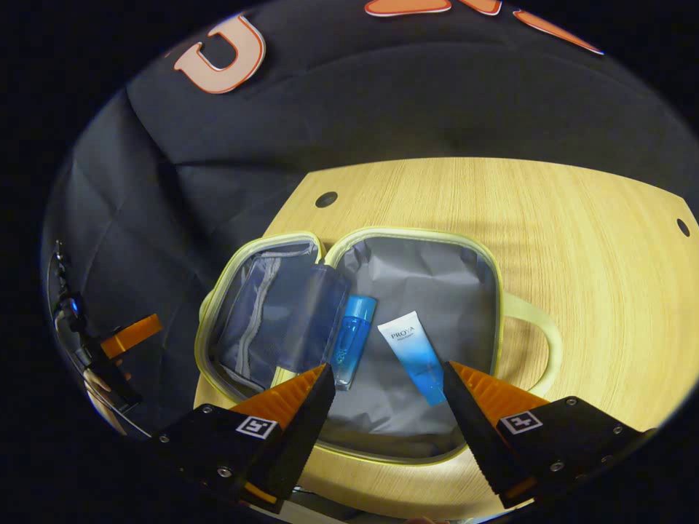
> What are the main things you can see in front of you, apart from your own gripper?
An open yellow-trimmed bag, a blue bottle, a white and blue tube, a wooden table and a black cloth backdrop.
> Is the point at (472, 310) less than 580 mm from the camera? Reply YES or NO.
YES
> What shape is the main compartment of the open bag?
A rectangle with rounded corners.
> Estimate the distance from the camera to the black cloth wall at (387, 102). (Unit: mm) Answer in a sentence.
The distance between the camera and the black cloth wall at (387, 102) comes out to 314 mm.
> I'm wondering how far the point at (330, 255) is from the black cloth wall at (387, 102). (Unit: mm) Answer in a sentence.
distance from the black cloth wall at (387, 102) to the point at (330, 255) is roughly 317 mm
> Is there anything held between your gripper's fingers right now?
No, the fingers are apart with nothing gripped between them.
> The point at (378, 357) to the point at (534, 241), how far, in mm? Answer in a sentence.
As the crow flies, the point at (378, 357) to the point at (534, 241) is 299 mm.
